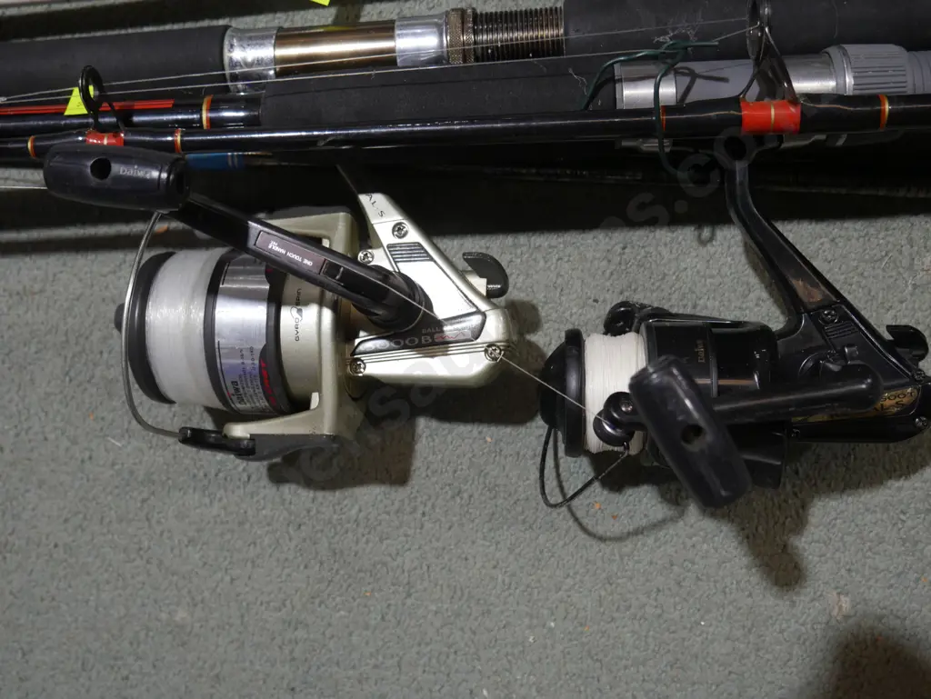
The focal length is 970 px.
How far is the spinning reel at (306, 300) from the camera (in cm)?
36.3
